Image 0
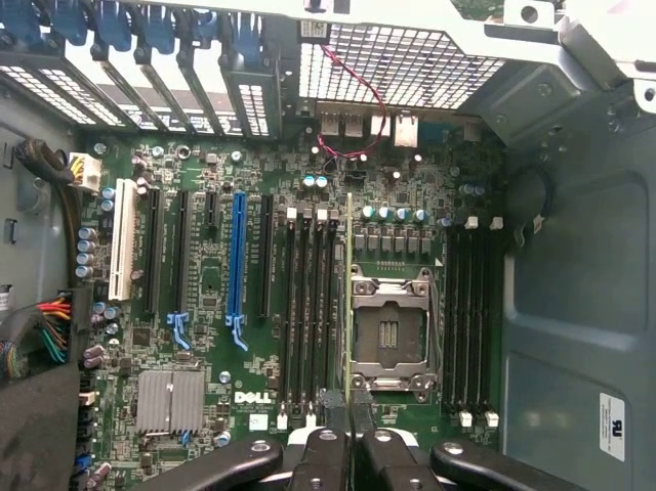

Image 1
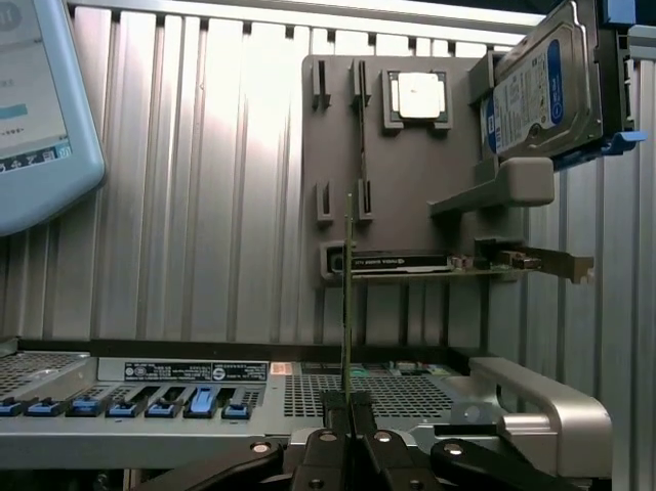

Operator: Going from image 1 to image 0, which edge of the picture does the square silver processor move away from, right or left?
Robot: right
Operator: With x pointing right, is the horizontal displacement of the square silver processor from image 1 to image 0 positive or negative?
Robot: negative
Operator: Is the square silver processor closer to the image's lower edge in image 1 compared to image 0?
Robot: no
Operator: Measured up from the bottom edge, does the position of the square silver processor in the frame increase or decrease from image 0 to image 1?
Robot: increase
